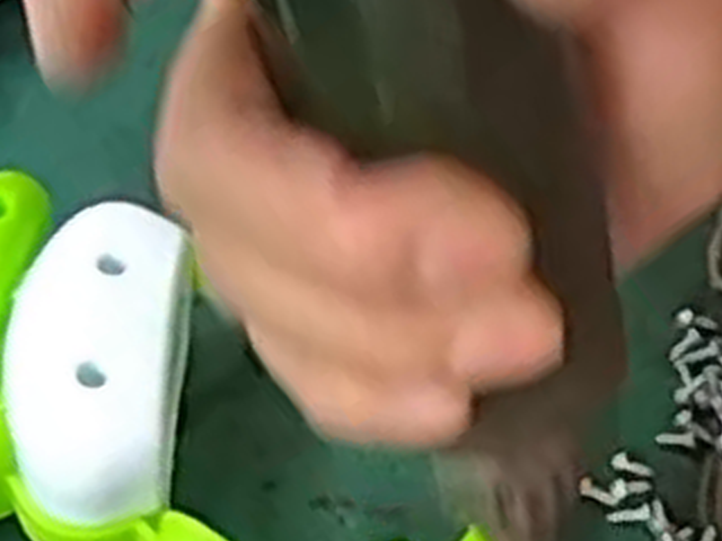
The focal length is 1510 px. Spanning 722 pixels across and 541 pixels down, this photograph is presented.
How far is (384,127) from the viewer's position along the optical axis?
0.190 m

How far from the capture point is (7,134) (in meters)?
0.377

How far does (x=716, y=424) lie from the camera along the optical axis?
340mm

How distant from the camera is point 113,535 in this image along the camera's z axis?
0.284m

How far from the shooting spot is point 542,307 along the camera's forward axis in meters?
0.197

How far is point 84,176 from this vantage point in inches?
14.80

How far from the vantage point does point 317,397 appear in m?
0.214

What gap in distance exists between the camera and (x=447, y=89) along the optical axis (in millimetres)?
183

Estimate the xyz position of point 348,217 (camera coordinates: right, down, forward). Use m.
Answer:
(-0.002, -0.007, 0.187)

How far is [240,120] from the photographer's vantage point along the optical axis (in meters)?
0.193

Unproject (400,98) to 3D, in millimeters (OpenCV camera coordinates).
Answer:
(5, -21, 186)
